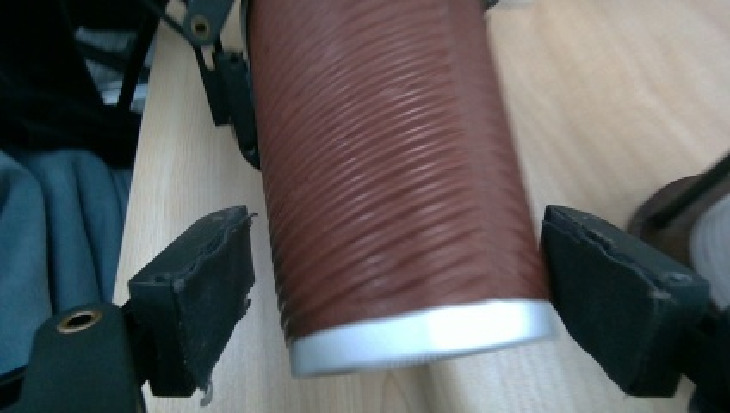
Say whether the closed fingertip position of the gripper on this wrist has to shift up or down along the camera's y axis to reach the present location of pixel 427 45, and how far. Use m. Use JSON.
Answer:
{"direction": "up", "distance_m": 0.042}

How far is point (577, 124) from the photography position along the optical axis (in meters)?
0.217

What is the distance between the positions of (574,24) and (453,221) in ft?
0.867

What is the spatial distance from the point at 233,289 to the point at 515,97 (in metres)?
0.211

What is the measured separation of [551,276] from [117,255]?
22.7cm

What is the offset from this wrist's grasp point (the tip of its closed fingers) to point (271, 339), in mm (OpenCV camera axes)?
(-51, 54, 56)

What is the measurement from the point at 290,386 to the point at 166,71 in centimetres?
23.2

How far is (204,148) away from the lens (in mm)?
228

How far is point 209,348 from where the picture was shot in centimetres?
7.3

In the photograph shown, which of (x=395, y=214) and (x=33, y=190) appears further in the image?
(x=33, y=190)

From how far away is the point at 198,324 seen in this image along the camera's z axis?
2.68 inches

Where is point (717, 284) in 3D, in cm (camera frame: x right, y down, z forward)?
(14.0, 3.1, 14.8)

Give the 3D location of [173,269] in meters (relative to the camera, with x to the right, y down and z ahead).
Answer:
(-0.033, 0.011, 0.065)

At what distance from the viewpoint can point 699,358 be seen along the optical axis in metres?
0.059

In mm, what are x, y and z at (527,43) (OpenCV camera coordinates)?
(112, -111, 255)

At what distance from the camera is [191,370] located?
0.067m

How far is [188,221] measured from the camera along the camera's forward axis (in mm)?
203

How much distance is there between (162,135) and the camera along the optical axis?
0.236m

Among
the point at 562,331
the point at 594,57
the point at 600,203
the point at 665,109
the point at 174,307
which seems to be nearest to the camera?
the point at 174,307

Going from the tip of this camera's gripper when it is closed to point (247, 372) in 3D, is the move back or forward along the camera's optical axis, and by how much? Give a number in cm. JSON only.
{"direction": "forward", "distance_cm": 4.9}

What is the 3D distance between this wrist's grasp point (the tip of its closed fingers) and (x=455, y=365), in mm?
81

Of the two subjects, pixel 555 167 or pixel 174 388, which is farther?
pixel 555 167

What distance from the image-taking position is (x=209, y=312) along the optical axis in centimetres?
7.2

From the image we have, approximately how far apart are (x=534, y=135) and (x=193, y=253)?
201 mm

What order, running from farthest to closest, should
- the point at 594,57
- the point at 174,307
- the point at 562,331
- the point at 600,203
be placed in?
the point at 594,57, the point at 600,203, the point at 562,331, the point at 174,307

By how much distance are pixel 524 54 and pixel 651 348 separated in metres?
0.233

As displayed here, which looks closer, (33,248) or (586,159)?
(33,248)
